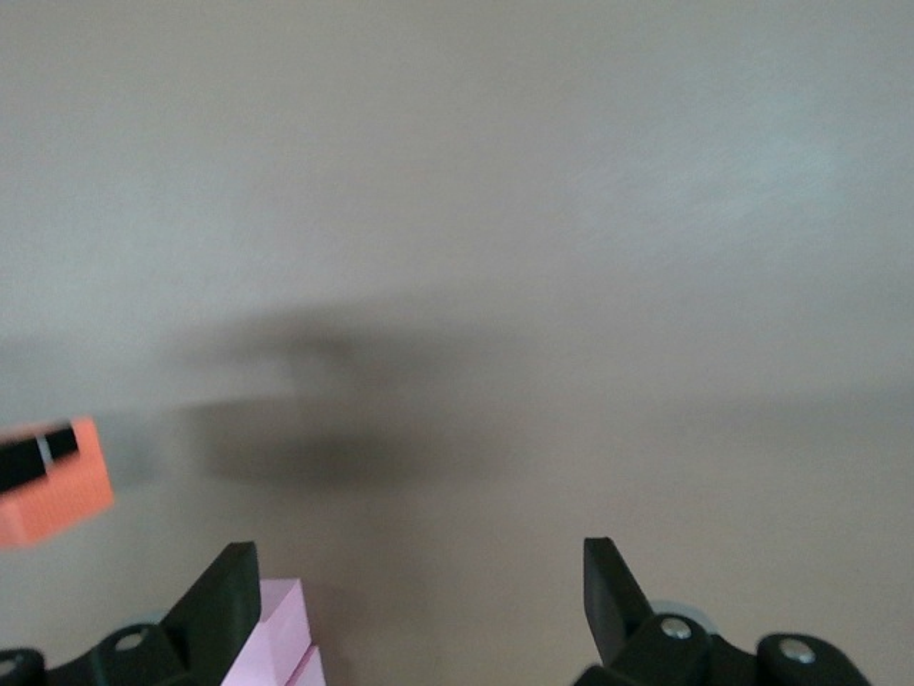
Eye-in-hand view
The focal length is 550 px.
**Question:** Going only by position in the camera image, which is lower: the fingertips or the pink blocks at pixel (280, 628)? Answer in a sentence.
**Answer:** The pink blocks at pixel (280, 628) is lower in the camera image.

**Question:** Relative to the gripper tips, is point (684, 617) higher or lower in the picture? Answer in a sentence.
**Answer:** Point (684, 617) is lower in the picture.

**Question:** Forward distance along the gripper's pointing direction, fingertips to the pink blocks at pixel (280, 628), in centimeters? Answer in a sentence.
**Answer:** The pink blocks at pixel (280, 628) lies ahead of the gripper tips, along the gripper axis, by 24.1 cm.

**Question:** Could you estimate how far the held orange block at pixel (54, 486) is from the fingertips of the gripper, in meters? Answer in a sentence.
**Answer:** The straight-line distance between the gripper tips and the held orange block at pixel (54, 486) is 0.338 m.

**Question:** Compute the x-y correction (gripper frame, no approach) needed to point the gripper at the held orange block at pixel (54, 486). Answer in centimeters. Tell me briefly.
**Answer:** Go 26.2 cm left and 6.0 cm down.

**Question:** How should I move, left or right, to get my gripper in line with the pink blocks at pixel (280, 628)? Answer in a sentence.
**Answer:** The lateral correction needed for the pink blocks at pixel (280, 628) is to the left.

